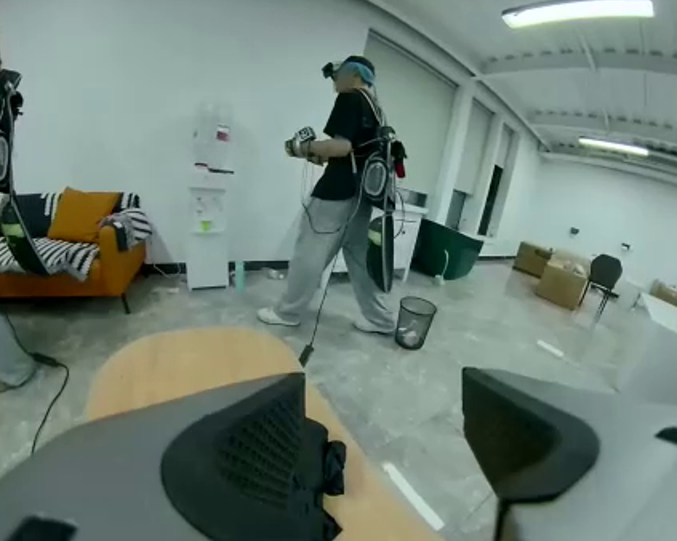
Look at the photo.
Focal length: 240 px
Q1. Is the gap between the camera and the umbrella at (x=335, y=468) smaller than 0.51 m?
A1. yes

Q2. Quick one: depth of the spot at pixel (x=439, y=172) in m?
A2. 2.77

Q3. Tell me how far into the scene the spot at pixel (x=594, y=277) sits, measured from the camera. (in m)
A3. 2.02

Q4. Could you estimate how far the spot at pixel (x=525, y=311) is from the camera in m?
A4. 1.93

